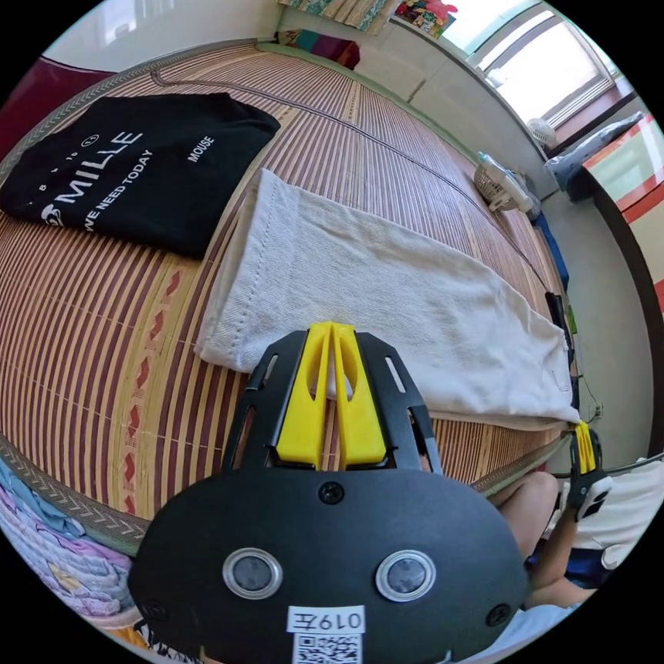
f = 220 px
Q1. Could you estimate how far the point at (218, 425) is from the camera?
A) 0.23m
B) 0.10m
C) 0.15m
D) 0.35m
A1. C

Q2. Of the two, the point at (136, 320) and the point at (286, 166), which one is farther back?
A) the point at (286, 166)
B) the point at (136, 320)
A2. A

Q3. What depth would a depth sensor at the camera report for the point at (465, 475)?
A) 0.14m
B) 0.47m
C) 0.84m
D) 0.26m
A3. D

